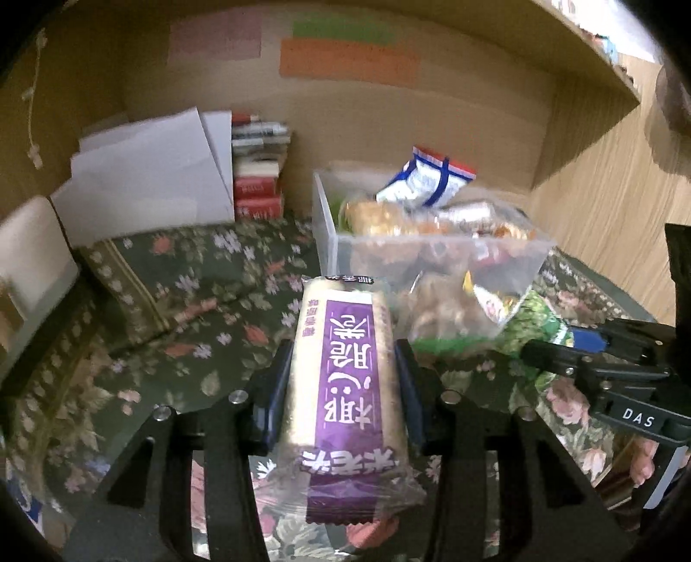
Question: For the log: distance between the purple-labelled rice cracker pack at (345, 371) and pixel (350, 407)? Report lengths in cm. Number only.
Answer: 1.4

Question: distance camera pixel (488, 369)
Report lengths in cm. Number only.
Answer: 18.1

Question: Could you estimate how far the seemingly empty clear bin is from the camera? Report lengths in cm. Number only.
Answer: Can't see any seemingly empty clear bin

Question: Please determine whether pixel (169, 329) is closer to the camera than pixel (192, 97). Reply YES or NO.
Answer: YES

